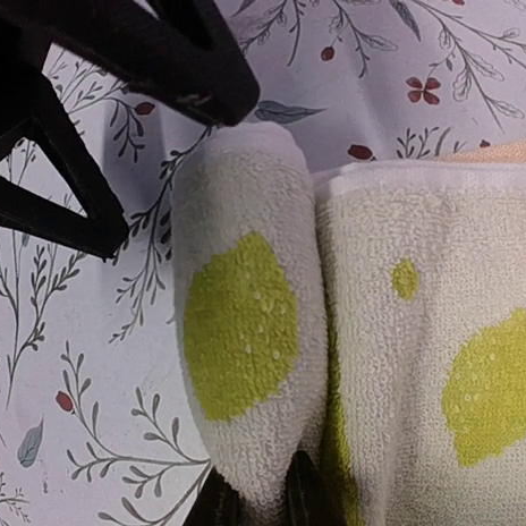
**Question:** Tell me how much farther the gripper must advance to line up with the towel @ column 466, row 371.
**Answer:** about 0.5 centimetres

**Question:** Is the robot's tool lined up with the towel @ column 466, row 371, allowing 3.9 centimetres of error? (yes/no)
**Answer:** no

